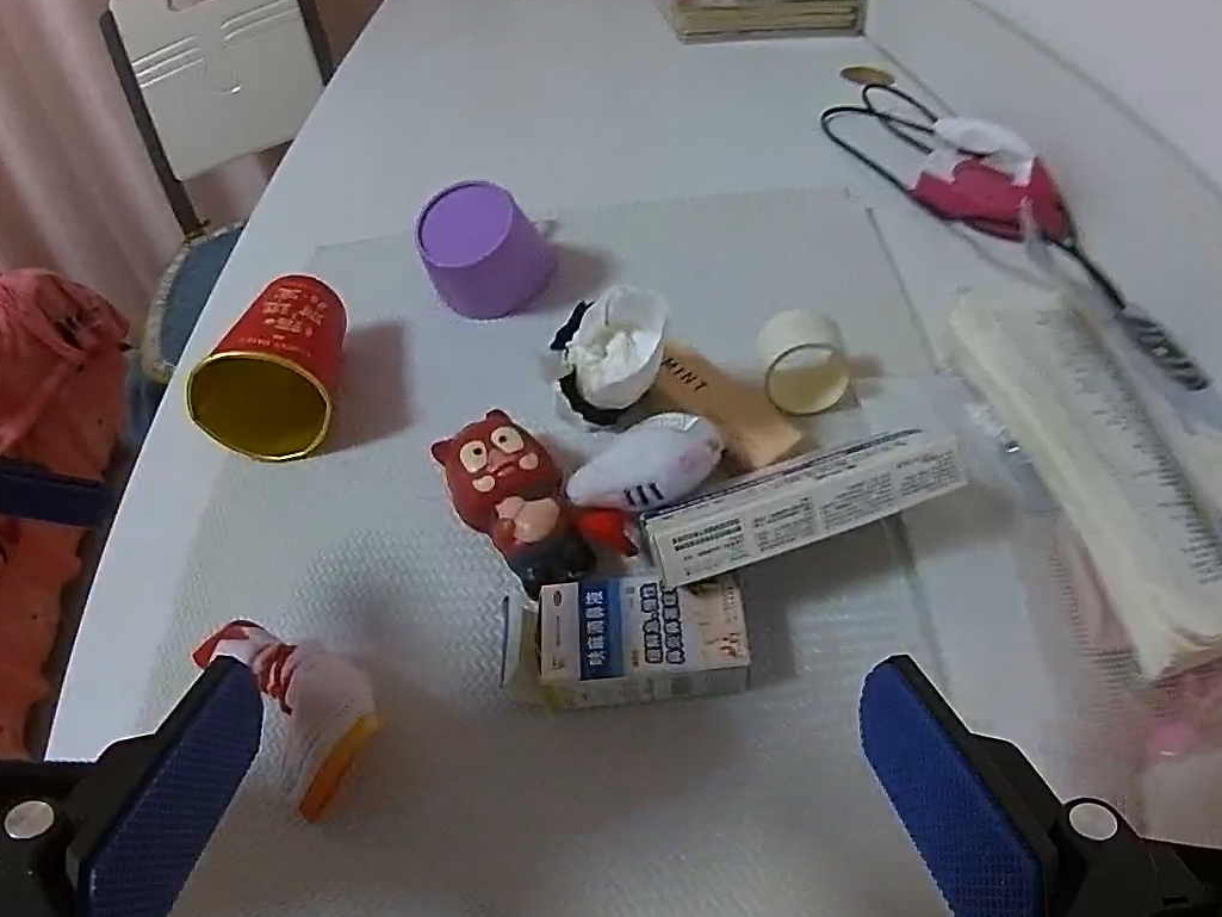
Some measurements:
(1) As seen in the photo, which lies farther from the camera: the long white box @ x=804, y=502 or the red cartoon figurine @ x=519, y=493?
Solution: red cartoon figurine
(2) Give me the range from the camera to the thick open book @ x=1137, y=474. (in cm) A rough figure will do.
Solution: 21
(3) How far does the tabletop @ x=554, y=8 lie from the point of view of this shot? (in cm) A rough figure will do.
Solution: 77
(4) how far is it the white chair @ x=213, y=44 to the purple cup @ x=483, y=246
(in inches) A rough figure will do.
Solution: 40
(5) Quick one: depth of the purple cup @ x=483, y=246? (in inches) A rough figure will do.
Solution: 14
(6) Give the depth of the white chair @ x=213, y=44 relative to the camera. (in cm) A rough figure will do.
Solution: 99
